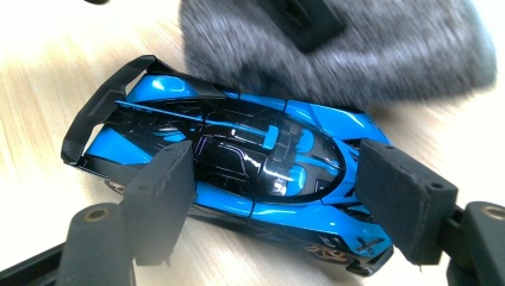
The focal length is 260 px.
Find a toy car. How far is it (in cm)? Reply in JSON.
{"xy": [275, 145], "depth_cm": 10.4}
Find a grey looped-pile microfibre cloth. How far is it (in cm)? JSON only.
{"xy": [411, 53], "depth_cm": 10.8}
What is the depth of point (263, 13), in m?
0.116
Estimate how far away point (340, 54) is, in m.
0.116
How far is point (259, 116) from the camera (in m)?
0.113
